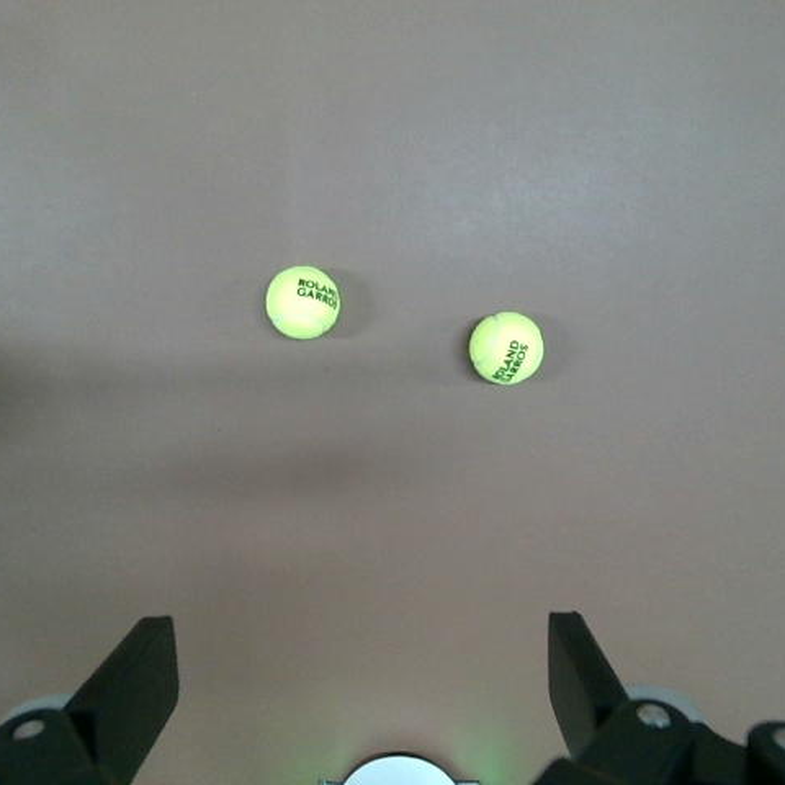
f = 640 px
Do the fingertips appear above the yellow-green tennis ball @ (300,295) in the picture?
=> no
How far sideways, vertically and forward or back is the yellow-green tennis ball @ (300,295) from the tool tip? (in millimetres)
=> left by 78 mm, up by 102 mm, forward by 418 mm
